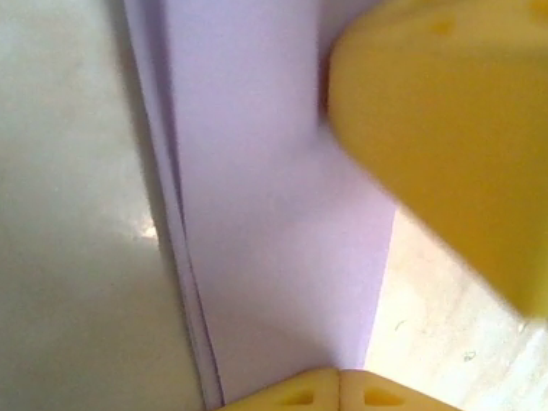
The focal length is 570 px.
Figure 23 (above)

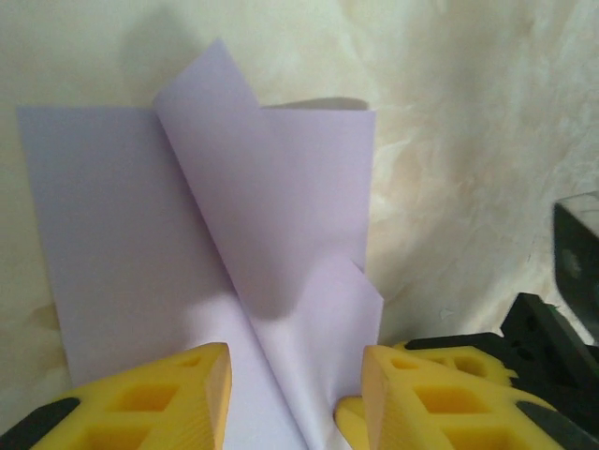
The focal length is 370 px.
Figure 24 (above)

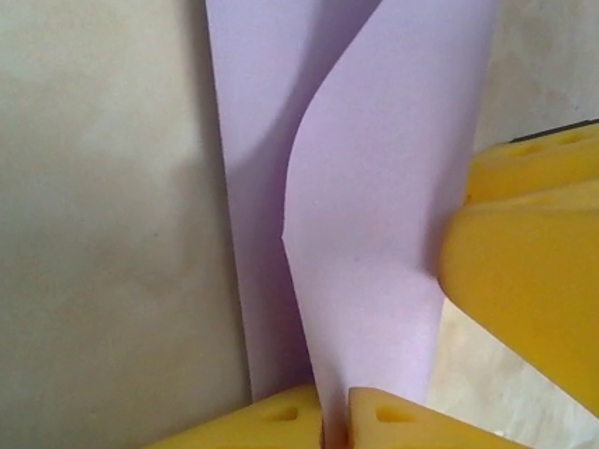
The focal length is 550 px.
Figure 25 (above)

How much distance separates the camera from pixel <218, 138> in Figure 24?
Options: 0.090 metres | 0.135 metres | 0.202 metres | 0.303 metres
0.090 metres
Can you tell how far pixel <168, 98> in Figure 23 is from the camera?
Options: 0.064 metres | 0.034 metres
0.064 metres
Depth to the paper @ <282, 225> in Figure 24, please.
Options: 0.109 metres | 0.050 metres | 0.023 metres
0.109 metres
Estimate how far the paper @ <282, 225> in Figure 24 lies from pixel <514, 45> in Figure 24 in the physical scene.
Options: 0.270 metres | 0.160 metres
0.160 metres
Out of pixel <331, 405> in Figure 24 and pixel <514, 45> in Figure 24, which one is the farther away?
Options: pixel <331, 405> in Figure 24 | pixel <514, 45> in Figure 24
pixel <514, 45> in Figure 24
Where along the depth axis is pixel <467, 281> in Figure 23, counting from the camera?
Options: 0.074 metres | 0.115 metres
0.115 metres
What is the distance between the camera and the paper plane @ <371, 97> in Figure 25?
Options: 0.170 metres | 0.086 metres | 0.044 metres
0.086 metres
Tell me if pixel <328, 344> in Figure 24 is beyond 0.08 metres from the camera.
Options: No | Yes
Yes
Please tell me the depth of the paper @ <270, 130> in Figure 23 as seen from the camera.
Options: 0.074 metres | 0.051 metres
0.074 metres
